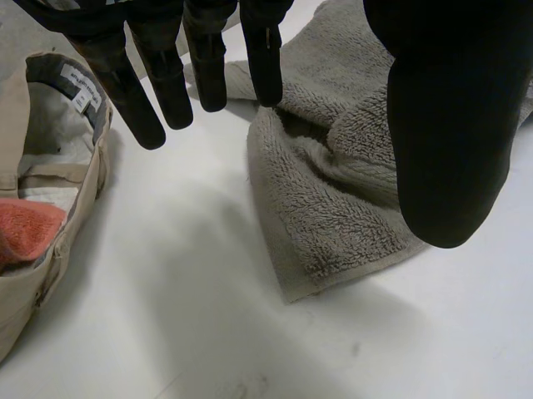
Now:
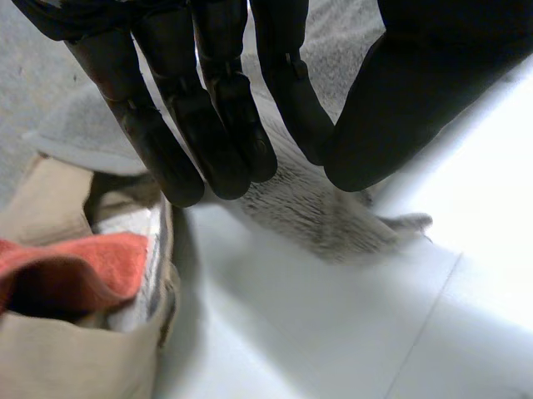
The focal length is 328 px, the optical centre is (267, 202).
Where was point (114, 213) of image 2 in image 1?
[45, 183]
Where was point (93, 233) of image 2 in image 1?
[18, 196]
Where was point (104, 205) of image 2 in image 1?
[37, 174]
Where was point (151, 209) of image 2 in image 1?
[79, 188]
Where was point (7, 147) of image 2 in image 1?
out of view
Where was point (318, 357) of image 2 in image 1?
[154, 334]
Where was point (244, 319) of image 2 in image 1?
[114, 297]
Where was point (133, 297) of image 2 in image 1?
[33, 260]
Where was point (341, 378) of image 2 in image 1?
[162, 352]
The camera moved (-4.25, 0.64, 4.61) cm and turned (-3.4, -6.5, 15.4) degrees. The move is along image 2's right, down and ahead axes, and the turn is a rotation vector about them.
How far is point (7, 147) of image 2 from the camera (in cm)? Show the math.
In image 1: out of view, so can't triangulate
Depth by eye ≈ 46.3 cm
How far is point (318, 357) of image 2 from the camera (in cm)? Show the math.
In image 1: (154, 334)
Lens distortion: small
With the camera's turn undone = (154, 334) rotated by (3.4, 6.5, -15.4) degrees = (230, 328)
Parallax in x = 230 − 318 = -88 px
Pixels from centre = 230 − 267 = -37 px
Depth = (focal length × move right − pixels from centre × move ahead) / parallax = (328 × (-4.25) − (-37) × 4.61) / (-88) = (-1394 − (-170.57)) / (-88) = -1223.43 / (-88) = 13.9 cm
